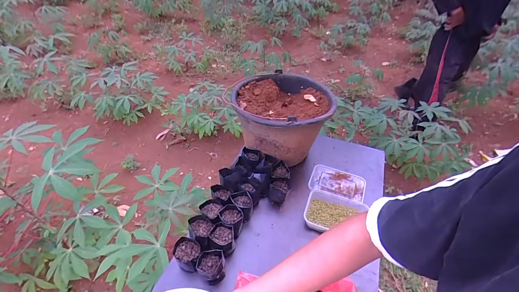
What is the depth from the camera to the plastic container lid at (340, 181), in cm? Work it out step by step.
Opposite edges: (310, 176), (365, 189)
Actual size across the line of sight ≈ 18.6 cm
Apparent size = √((365 - 310)² + (189 - 176)²) = 57 px
Focal length ≈ 260 px
Depth = focal length × actual size / apparent size = 260 × 18.6 / 57 = 84.8 cm
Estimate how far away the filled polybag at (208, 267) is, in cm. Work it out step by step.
Opposite edges: (211, 249), (211, 285)
Actual size across the line of sight ≈ 8.4 cm
Apparent size = 285 - 249 = 36 px
Depth = focal length × actual size / apparent size = 260 × 8.4 / 36 = 60.7 cm
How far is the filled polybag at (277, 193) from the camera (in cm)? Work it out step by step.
Opposite edges: (278, 178), (278, 207)
Actual size across the line of sight ≈ 8.8 cm
Apparent size = 207 - 178 = 29 px
Depth = focal length × actual size / apparent size = 260 × 8.8 / 29 = 78.9 cm
